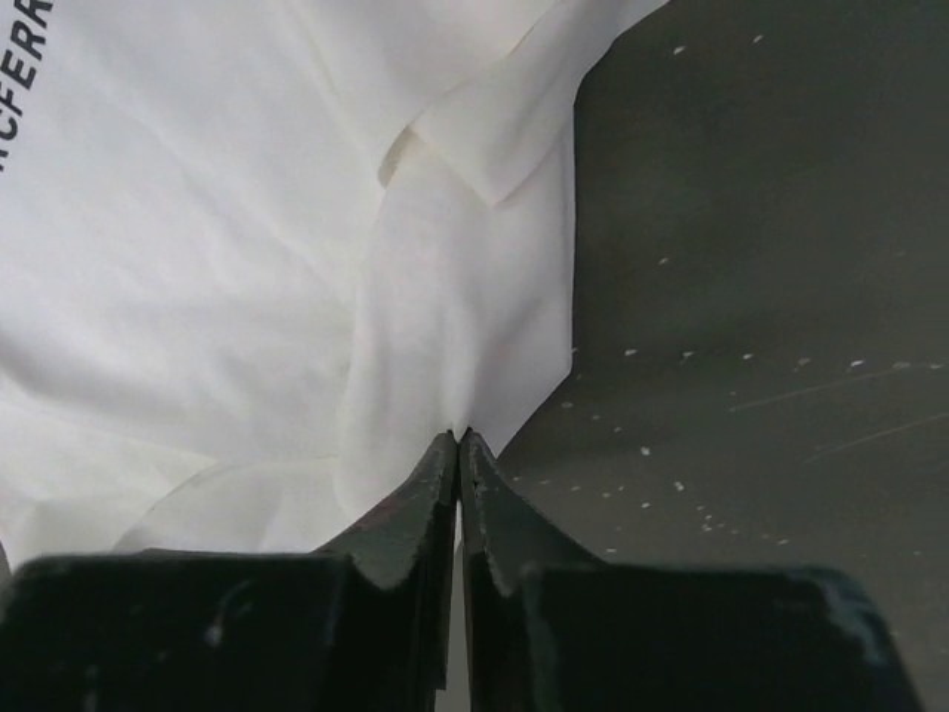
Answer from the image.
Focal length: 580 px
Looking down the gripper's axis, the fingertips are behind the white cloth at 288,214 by 4.3 cm.
